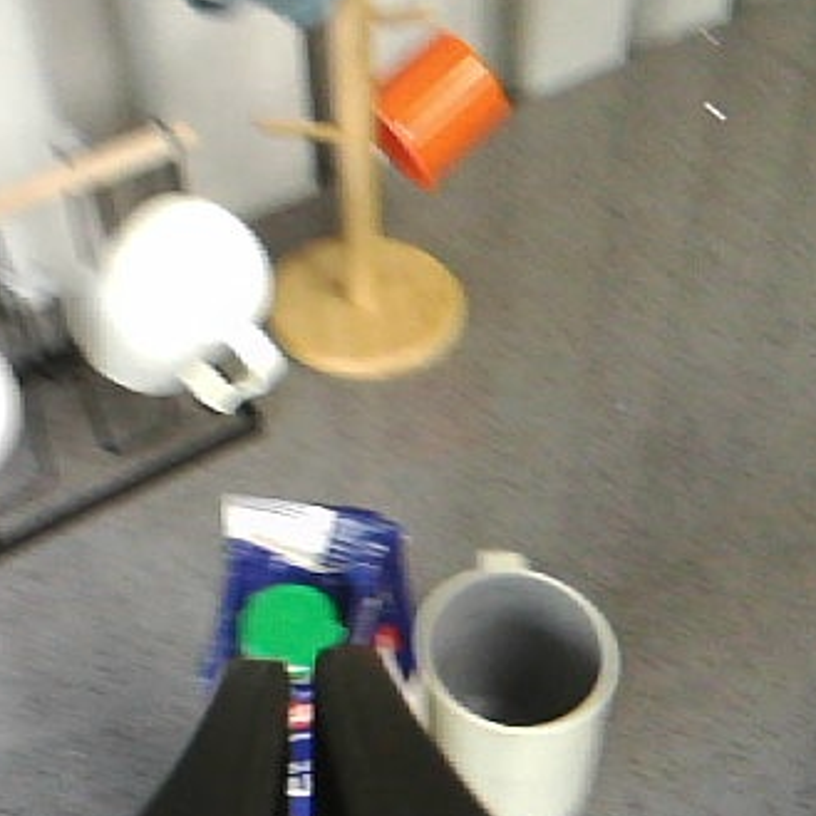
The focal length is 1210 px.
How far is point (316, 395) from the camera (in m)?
0.77
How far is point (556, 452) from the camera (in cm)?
72.6
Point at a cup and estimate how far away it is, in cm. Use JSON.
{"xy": [532, 737], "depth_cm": 49.1}
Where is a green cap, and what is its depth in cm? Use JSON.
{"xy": [288, 623], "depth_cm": 41.9}
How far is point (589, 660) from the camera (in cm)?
52.9
